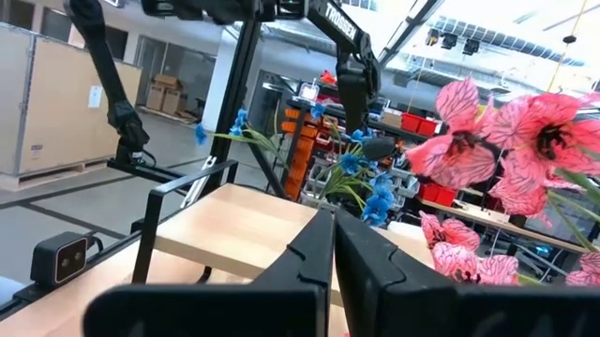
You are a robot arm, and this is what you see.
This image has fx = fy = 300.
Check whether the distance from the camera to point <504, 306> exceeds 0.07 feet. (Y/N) Y.
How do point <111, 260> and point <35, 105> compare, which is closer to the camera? Point <111, 260>.
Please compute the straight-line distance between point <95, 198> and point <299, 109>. 5.8 feet.
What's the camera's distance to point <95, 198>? 7.8 feet.
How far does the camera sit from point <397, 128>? 7.3 feet.
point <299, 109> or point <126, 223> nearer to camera Point <126, 223>.
